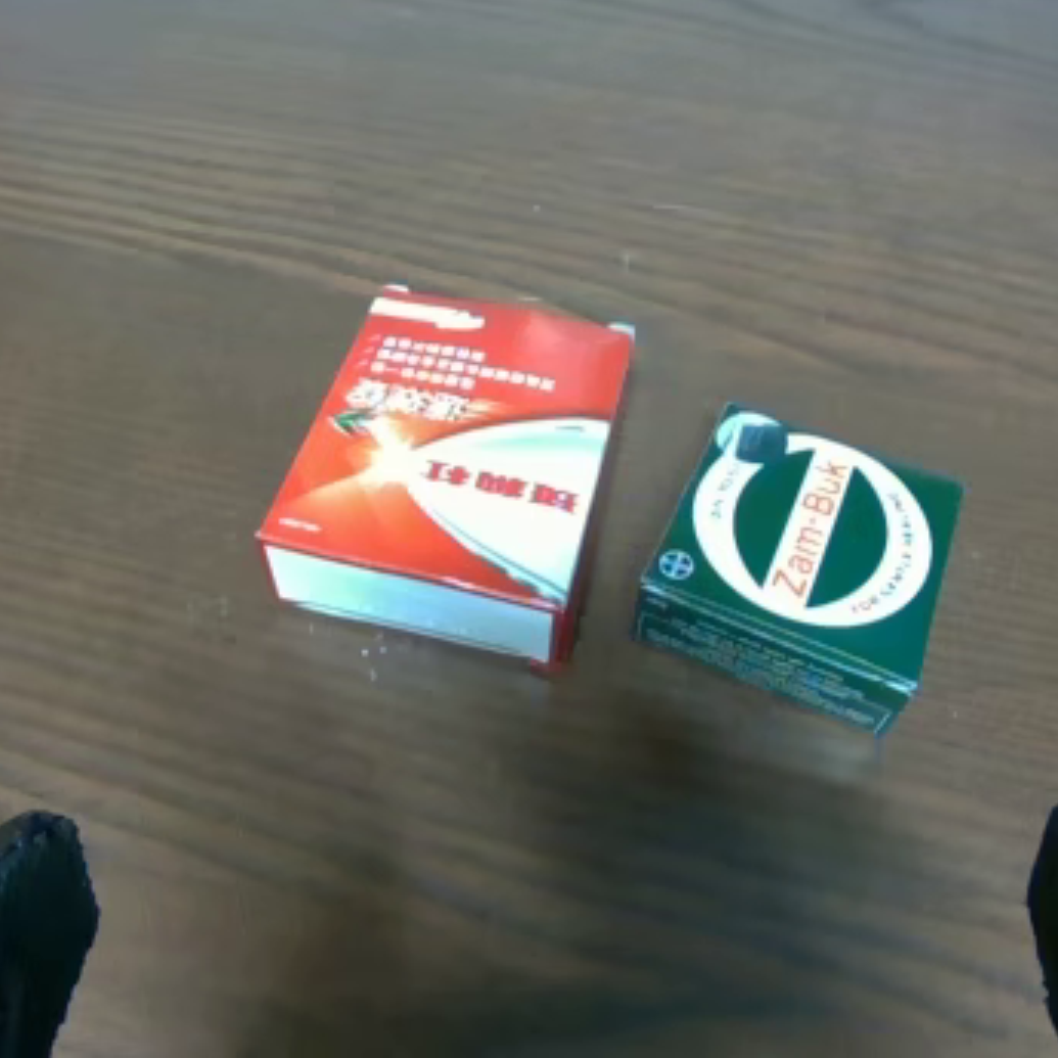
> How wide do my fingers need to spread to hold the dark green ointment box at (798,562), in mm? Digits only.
61
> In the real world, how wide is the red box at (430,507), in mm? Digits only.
69
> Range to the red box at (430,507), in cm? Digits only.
23
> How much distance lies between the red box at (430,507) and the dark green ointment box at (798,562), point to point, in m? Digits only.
0.08
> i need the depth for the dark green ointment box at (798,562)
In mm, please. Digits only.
226
